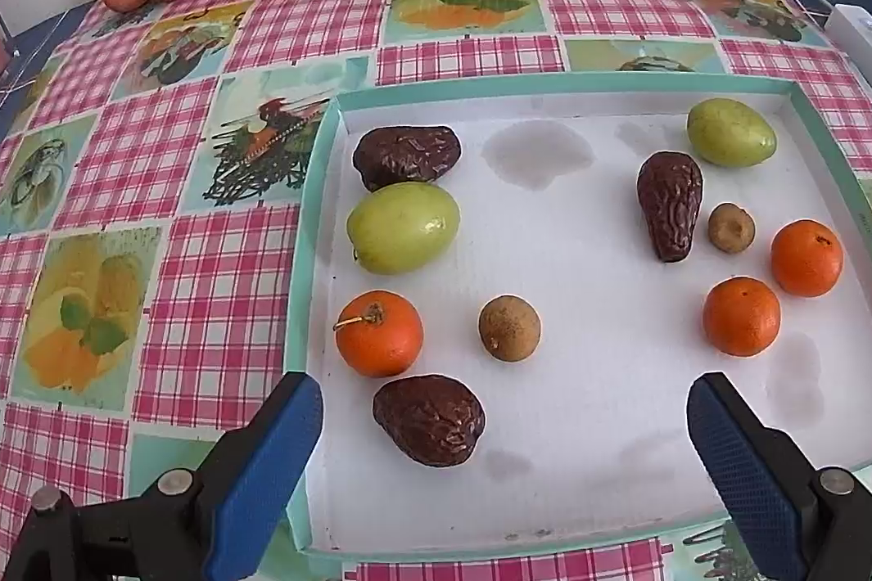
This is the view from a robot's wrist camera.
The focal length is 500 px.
Prompt: Give me the range from the camera to the tray located at column 583, row 457.
Response: 18.2 centimetres

Prompt: Give me the range from the camera to the green pear-like fruit located at column 401, row 223.
Response: 19.8 centimetres

Prompt: Give me the range from the camera to the green mango located at column 724, row 128.
Response: 23.9 centimetres

Prompt: Give me the range from the camera to the dark wrinkled fruit located at column 669, row 186.
Response: 21.9 centimetres

Prompt: how far the green mango located at column 724, row 128 from the dark wrinkled fruit located at column 669, row 186
Response: 5.6 centimetres

Prompt: What width must the gripper clear to close on the green pear-like fruit located at column 401, row 223?
Response: 4.7 centimetres

Prompt: Can you measure the tray located at column 583, row 457 to the green pear-like fruit located at column 401, row 223?
Response: 11.7 centimetres

